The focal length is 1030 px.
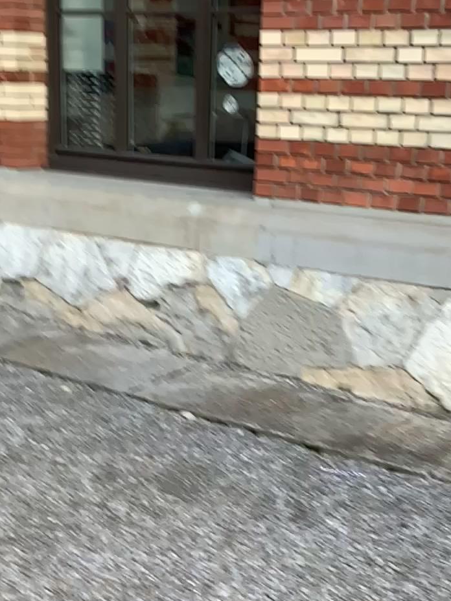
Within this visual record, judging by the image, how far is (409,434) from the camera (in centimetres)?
430

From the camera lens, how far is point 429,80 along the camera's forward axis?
456cm

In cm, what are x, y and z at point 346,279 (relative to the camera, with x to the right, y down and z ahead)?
(56, -9, 482)

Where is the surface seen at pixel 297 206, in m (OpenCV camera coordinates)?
(0.35, -0.45, 5.00)

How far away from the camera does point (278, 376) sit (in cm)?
494

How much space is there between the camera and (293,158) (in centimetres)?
500

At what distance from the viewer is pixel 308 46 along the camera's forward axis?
488 cm

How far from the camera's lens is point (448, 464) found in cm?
404

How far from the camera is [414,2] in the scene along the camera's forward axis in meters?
4.53

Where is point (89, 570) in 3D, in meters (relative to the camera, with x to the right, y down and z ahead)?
(-0.42, 0.84, 3.13)

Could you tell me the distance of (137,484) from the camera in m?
3.80

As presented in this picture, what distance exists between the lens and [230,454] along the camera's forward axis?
411 centimetres
